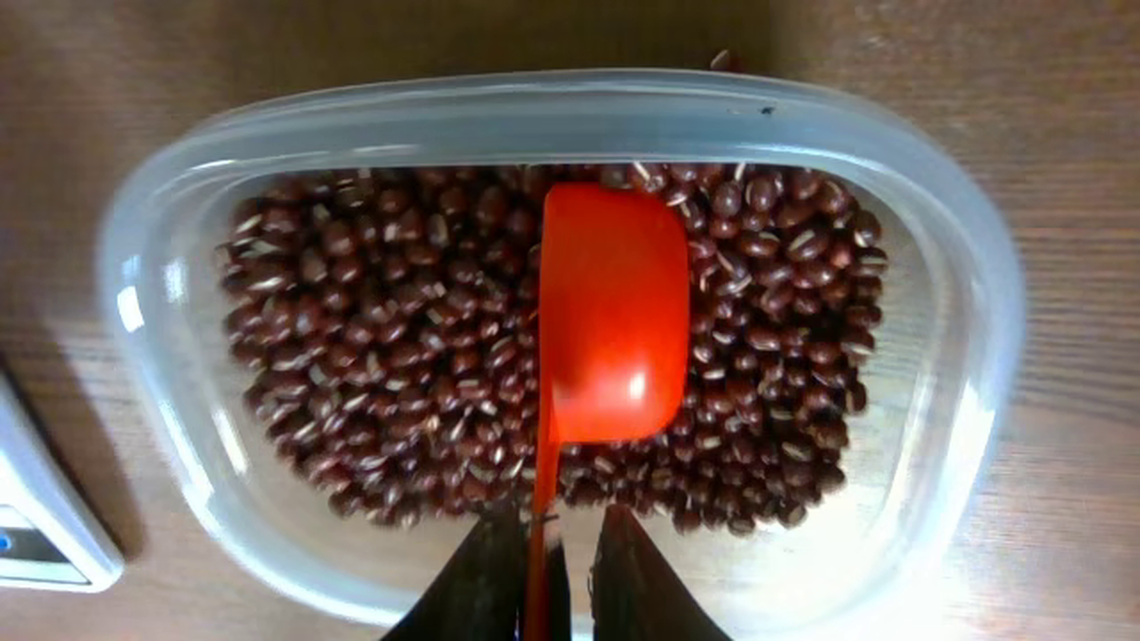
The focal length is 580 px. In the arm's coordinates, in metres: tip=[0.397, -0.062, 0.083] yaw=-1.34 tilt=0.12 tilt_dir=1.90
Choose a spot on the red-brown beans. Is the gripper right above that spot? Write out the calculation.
Red-brown beans: pixel (373, 357)
Where the gripper would land: (580, 440)
Offset right in the image ≈ -0.046 m
Offset up in the image ≈ 0.010 m
Image right, in the arm's axes = (cos(yaw), sin(yaw)) = (cos(-1.34), sin(-1.34)) = (0.229, -0.973)
Image up, in the arm's axes = (-sin(yaw), cos(yaw)) = (0.973, 0.229)
Move = offset right · image right + offset up · image up = -0.046 · (0.229, -0.973) + 0.010 · (0.973, 0.229) = (-0.001, 0.047) m
Target = tip + move = (0.397, -0.062) + (-0.001, 0.047) = (0.396, -0.015) m
Length of the move = √((-0.001)² + 0.047²) = 0.047 m
Lined up (within 0.02 m)? 0.047 ≥ 0.02, so no
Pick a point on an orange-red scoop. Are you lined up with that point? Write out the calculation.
Orange-red scoop: pixel (611, 312)
Where the gripper would land: (580, 440)
Offset right in the image ≈ 0.005 m
Offset up in the image ≈ 0.027 m
Image right, in the arm's axes = (cos(yaw), sin(yaw)) = (cos(-1.34), sin(-1.34)) = (0.229, -0.973)
Image up, in the arm's axes = (-sin(yaw), cos(yaw)) = (0.973, 0.229)
Move = offset right · image right + offset up · image up = 0.005 · (0.229, -0.973) + 0.027 · (0.973, 0.229) = (0.027, 0.001) m
Target = tip + move = (0.397, -0.062) + (0.027, 0.001) = (0.424, -0.061) m
Length of the move = √(0.027² + 0.001²) = 0.027 m
Lined up (within 0.02 m)? 0.027 ≥ 0.02, so no
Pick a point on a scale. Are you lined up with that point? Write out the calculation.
Scale: pixel (43, 533)
Where the gripper would land: (580, 440)
Offset right in the image ≈ -0.225 m
Offset up in the image ≈ -0.109 m
Image right, in the arm's axes = (cos(yaw), sin(yaw)) = (cos(-1.34), sin(-1.34)) = (0.229, -0.973)
Image up, in the arm's axes = (-sin(yaw), cos(yaw)) = (0.973, 0.229)
Move = offset right · image right + offset up · image up = -0.225 · (0.229, -0.973) + (-0.109) · (0.973, 0.229) = (-0.158, 0.194) m
Target = tip + move = (0.397, -0.062) + (-0.158, 0.194) = (0.239, 0.132) m
Length of the move = √((-0.158)² + 0.194²) = 0.250 m
Lined up (within 0.02 m)? 0.250 ≥ 0.02, so no
